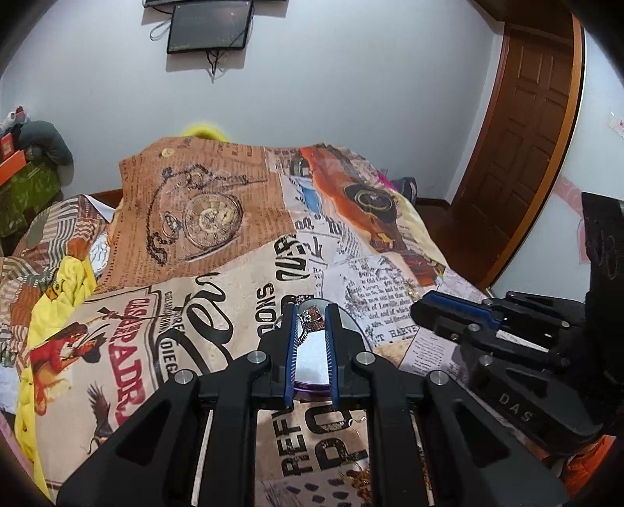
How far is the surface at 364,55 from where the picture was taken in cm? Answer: approx. 102.5 cm
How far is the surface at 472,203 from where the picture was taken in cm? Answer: approx. 173.8 cm
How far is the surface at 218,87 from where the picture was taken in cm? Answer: approx. 95.9 cm
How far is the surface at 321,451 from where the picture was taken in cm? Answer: approx. 13.9 cm
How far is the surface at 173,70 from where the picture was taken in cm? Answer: approx. 79.4 cm
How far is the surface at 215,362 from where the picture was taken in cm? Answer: approx. 21.1 cm
